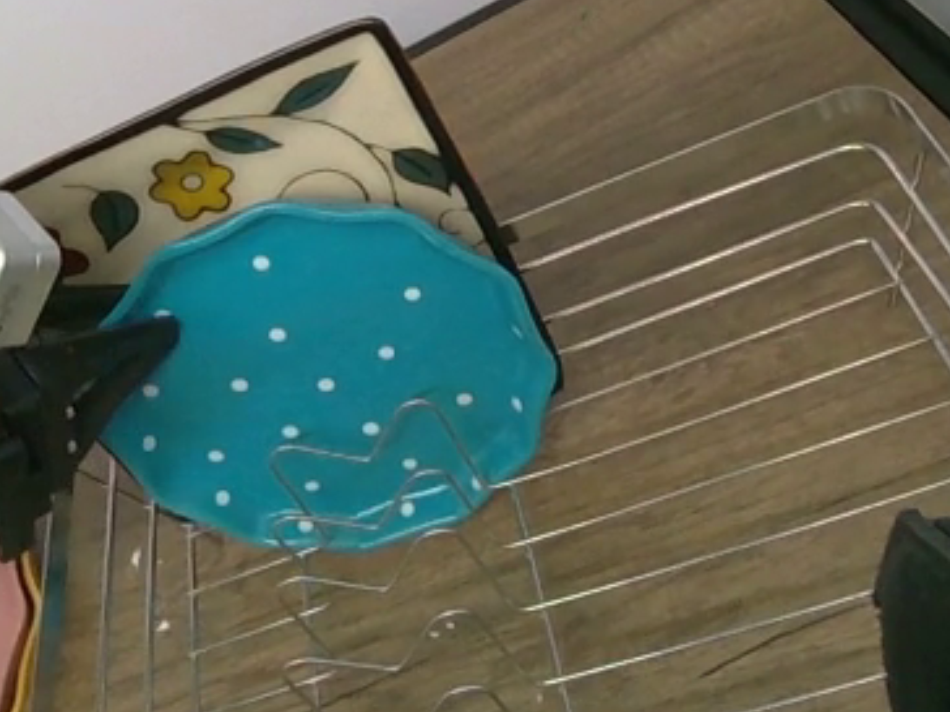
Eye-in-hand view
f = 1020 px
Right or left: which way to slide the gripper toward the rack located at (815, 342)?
Right.
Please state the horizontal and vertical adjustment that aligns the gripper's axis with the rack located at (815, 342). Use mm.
193 millimetres right, 184 millimetres down.
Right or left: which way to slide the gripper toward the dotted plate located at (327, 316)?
Left.
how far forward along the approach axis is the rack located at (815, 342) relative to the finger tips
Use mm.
~335 millimetres.
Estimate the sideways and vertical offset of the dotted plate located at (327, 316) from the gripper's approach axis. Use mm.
32 millimetres left, 150 millimetres down.
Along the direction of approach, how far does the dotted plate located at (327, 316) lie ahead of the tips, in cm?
~29.9 centimetres.
